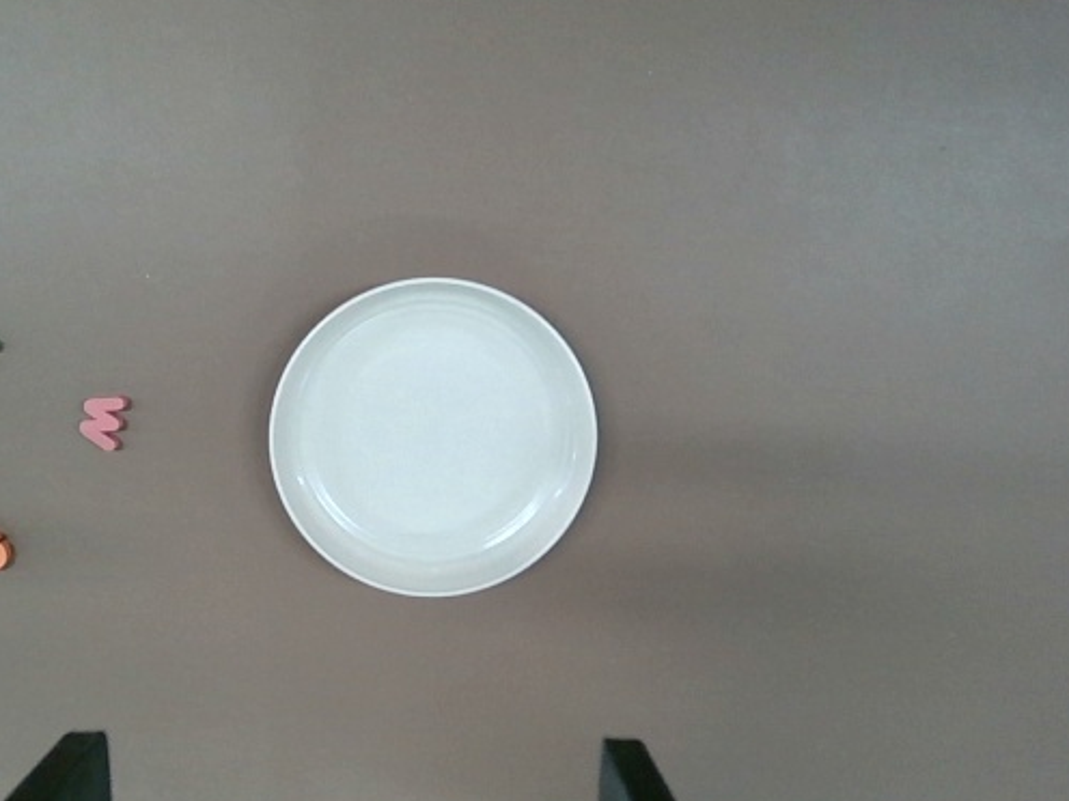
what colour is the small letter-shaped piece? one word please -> pink
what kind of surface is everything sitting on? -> it's all on a plain, flat, greyish-brown surface.
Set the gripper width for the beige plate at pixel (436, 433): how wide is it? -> 200 millimeters
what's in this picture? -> a round, pale plate sits on a plain surface with a small pink letter-shaped piece to its left, an orange object partly cut off at the left edge, and dark gripper fingers at the bottom.
